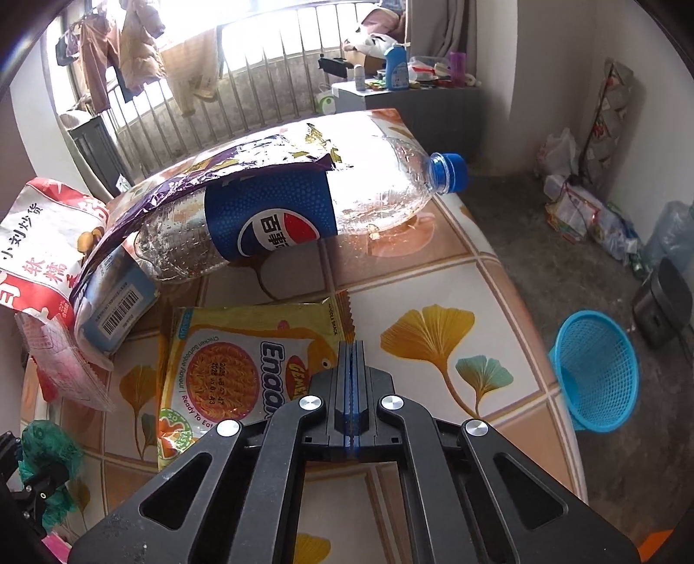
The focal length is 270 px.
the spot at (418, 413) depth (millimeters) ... 73
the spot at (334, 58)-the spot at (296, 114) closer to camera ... spot at (334, 58)
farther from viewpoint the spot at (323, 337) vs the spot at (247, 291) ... spot at (247, 291)
